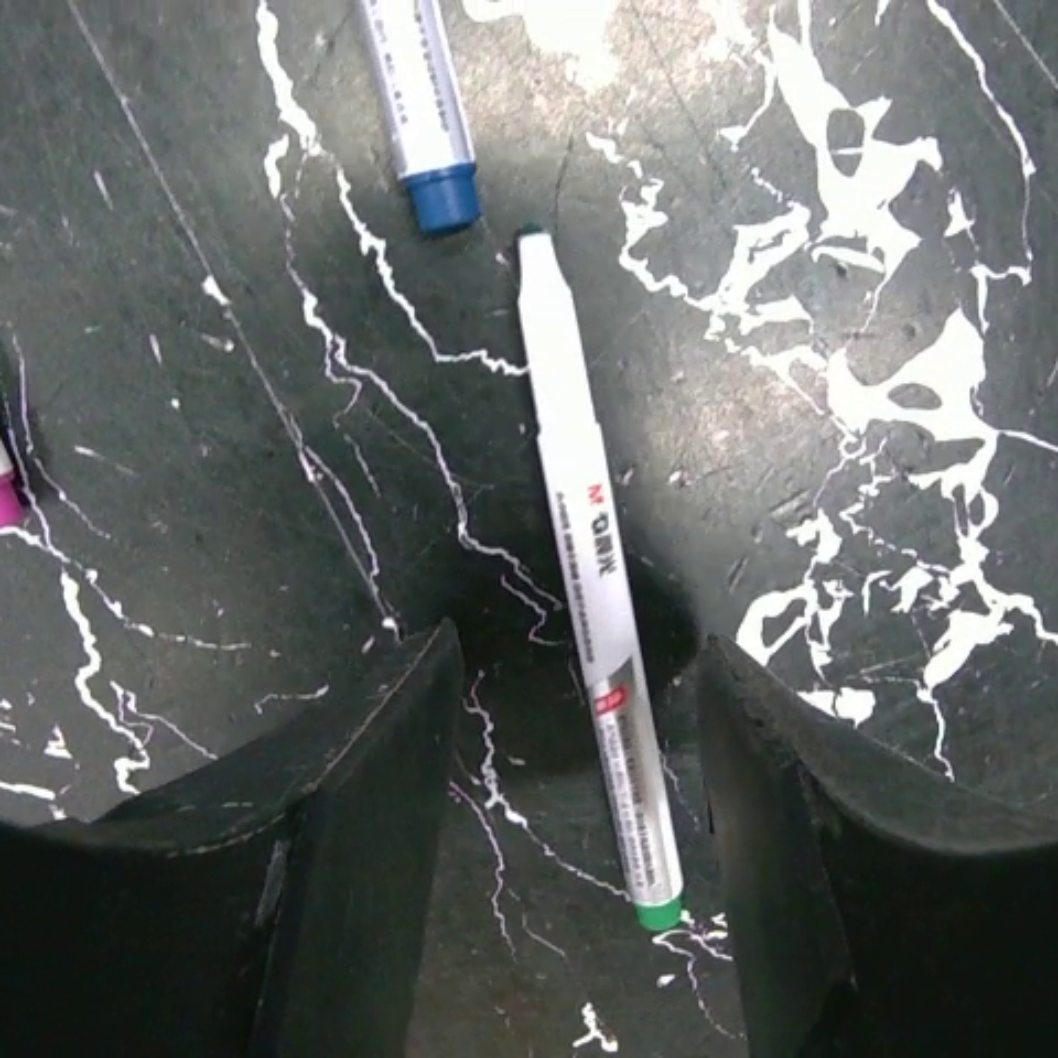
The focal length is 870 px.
In this photo, which edge of the blue-ended pen near 415,100 faces toward the green cap near 660,915: right or left?
Answer: right
If the image were spun half a turn in its own plane, would the green cap near 660,915 lie to the right or left of the blue-ended pen near 415,100?
Answer: left
A curtain is lowered over the photo from its top edge. Which of the white pen near 571,441 or the blue-ended pen near 415,100 gets covered first?
Answer: the blue-ended pen
